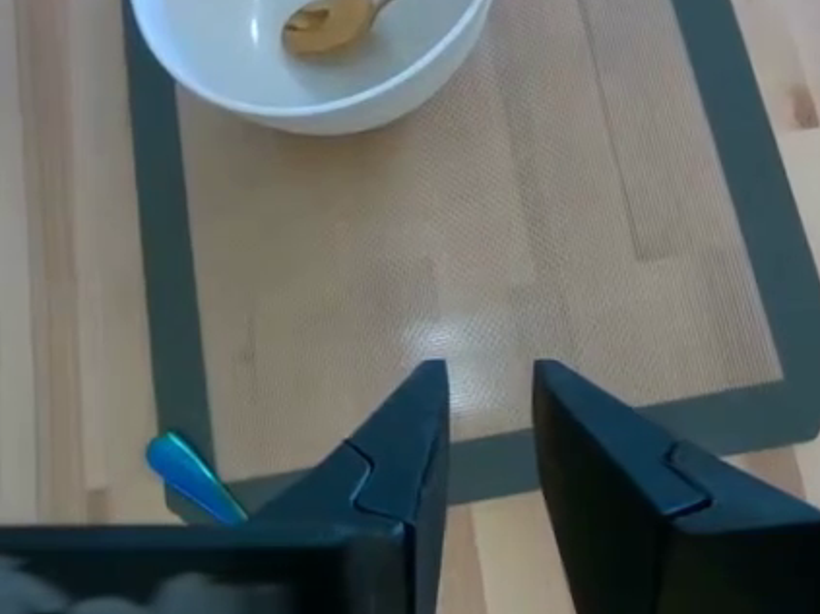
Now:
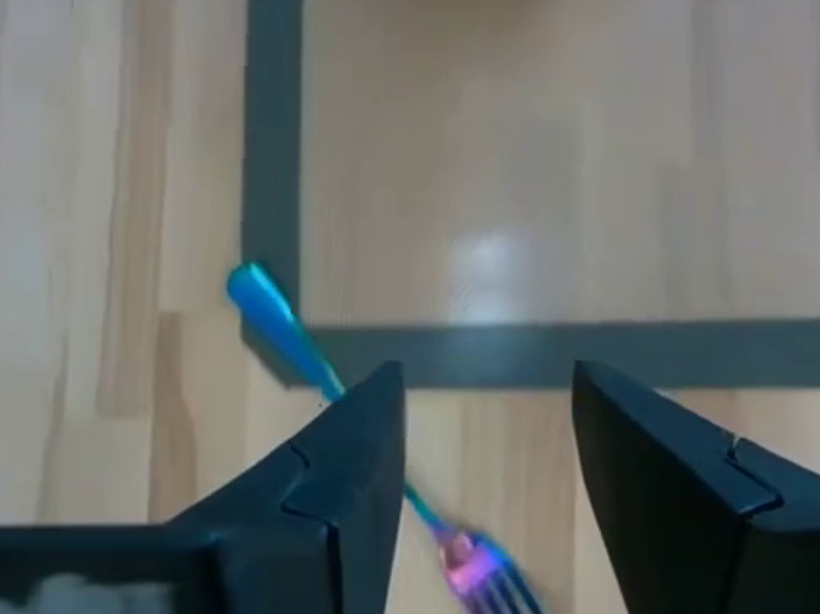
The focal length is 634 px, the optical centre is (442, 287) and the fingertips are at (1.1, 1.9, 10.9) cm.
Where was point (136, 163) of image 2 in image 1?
[52, 354]
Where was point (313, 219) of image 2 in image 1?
[218, 383]
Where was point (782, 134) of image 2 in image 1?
[604, 249]
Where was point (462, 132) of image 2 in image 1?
[337, 286]
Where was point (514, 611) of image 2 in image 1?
out of view
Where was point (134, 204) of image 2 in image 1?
[54, 392]
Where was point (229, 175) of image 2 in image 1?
[138, 353]
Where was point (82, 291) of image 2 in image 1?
[11, 481]
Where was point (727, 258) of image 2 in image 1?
[578, 362]
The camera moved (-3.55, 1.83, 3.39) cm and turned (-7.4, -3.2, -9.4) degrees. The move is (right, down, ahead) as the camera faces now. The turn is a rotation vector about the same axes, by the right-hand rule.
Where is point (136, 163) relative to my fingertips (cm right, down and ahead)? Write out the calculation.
Same point in image 1: (52, 354)
Lens distortion: small
With the camera's turn undone = (52, 354) rotated by (7.4, 3.2, 9.4) degrees = (100, 212)
Shift in y = 212 − 163 = 49 px
Pixels from centre = 212 − 287 = -75 px
Depth = (focal length × move down − pixels from centre × move ahead) / shift = (634 × 1.83 − (-75) × 3.39) / 49 = (1160.22 − (-254.25)) / 49 = 1414.47 / 49 = 28.9 cm
Right of the camera = (x − centre x) × depth / focal length = (136 − 442) × 28.9 / 634 = -13.9 cm
Down from the camera = (y − centre y) × depth / focal length = (163 − 287) × 28.9 / 634 = -5.7 cm
From the fingertips = (right, down, depth) − fingertips = (-13.9, -5.7, 28.9) − (1.1, 1.9, 10.9) = (-15.0, -7.6, 18.0) cm
Is that point where the fingertips would close? no
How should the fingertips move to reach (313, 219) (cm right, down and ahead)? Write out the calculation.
Same point in image 1: (218, 383)
Lens distortion: small
With the camera's turn undone = (218, 383) rotated by (7.4, 3.2, 9.4) degrees = (253, 266)
Shift in x = 253 − 313 = -60 px
Pixels from centre = 253 − 442 = -189 px
Depth = (focal length × move right − pixels from centre × move ahead) / shift = (634 × (-3.55) − (-189) × 3.39) / (-60) = (-2250.7 − (-640.71)) / (-60) = -1609.99 / (-60) = 26.8 cm
Right of the camera = (x − centre x) × depth / focal length = (313 − 442) × 26.8 / 634 = -5.5 cm
Down from the camera = (y − centre y) × depth / focal length = (219 − 287) × 26.8 / 634 = -2.9 cm
From the fingertips = (right, down, depth) − fingertips = (-5.5, -2.9, 26.8) − (1.1, 1.9, 10.9) = (-6.6, -4.8, 15.9) cm
Is that point where the fingertips would close? no
